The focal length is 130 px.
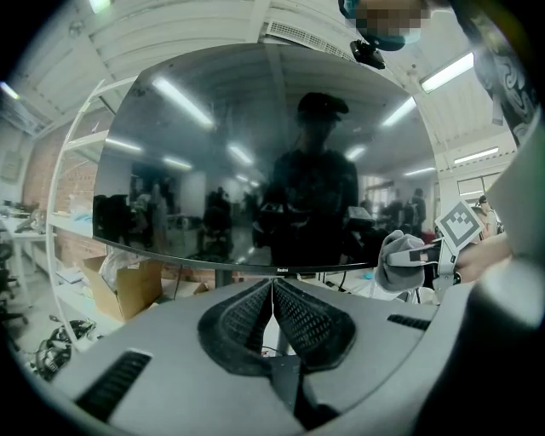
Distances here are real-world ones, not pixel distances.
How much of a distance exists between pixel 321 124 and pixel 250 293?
0.321m

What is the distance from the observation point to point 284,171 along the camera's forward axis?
0.245 m

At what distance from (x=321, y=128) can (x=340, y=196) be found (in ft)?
0.505

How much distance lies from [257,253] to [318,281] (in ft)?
3.861

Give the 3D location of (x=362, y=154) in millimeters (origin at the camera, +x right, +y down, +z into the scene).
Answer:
(208, -141, 243)

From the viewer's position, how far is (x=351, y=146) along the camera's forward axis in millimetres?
241

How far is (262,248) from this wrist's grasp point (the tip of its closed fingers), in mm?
144

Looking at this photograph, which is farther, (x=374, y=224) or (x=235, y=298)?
(x=374, y=224)

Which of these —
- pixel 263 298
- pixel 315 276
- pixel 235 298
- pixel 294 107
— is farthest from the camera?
pixel 315 276

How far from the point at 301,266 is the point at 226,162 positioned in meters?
0.266

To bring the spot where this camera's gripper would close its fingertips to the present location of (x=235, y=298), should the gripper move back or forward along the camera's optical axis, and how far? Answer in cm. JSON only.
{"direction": "back", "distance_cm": 3.9}

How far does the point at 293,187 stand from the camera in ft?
0.809

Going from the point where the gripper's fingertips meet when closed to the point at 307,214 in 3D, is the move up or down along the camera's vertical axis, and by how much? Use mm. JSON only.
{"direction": "up", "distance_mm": 56}

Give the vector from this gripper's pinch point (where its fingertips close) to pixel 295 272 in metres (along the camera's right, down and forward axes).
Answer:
(0.040, 0.064, 0.139)

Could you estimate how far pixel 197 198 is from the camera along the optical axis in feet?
0.808

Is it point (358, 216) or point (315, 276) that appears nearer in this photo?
point (358, 216)

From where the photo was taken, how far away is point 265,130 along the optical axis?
9.40 inches

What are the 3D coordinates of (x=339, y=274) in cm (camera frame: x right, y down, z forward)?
(78.1, 68.6, 130.7)

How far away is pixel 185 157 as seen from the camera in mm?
240

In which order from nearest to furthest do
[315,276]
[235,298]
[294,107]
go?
1. [235,298]
2. [294,107]
3. [315,276]

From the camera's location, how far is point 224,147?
0.790 feet

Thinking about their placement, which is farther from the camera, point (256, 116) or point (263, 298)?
point (256, 116)

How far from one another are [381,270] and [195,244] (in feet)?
1.416

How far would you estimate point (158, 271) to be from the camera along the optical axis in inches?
23.65

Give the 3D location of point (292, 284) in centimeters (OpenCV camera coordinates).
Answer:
(1.6, 5.3, 9.1)

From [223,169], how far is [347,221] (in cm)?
28.3

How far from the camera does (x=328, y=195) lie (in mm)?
249
